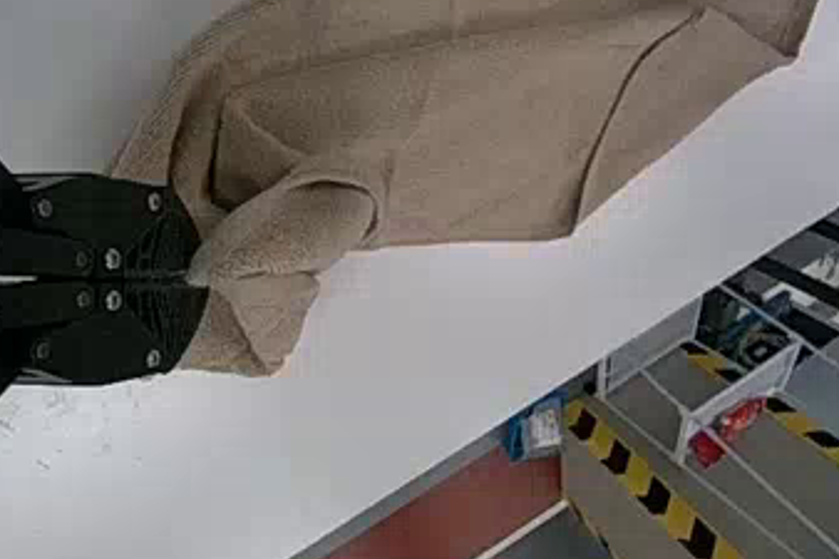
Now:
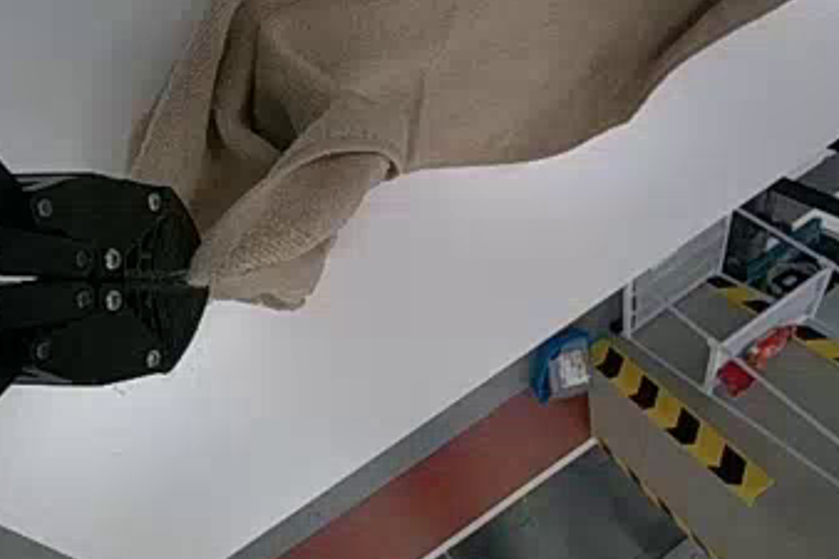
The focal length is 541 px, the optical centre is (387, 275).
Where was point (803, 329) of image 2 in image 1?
[772, 401]
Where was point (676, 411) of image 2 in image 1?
[647, 479]
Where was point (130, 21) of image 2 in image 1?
[84, 90]
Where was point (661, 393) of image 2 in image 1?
[633, 459]
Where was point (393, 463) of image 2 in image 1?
[357, 519]
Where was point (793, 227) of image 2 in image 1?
[763, 298]
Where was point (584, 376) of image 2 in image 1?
[557, 436]
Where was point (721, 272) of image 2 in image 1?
[693, 338]
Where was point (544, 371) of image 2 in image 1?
[516, 429]
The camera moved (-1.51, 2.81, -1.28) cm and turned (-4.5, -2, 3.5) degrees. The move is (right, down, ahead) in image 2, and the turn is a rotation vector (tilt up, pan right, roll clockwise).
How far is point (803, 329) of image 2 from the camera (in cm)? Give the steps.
Match in image 1: (772, 401)
Lens distortion: small
Corrected for the turn = (772, 401) rotated by (4.5, 2, -3.5) degrees = (802, 335)
Disparity in y = 335 - 329 = 6 px, too small to triangulate
Depth: about 215.3 cm
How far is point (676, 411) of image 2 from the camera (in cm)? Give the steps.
Match in image 1: (647, 479)
Lens distortion: small
Corrected for the turn = (647, 479) rotated by (4.5, 2, -3.5) degrees = (674, 418)
Disparity in y = 418 - 411 = 7 px, too small to triangulate
Depth: about 207.9 cm
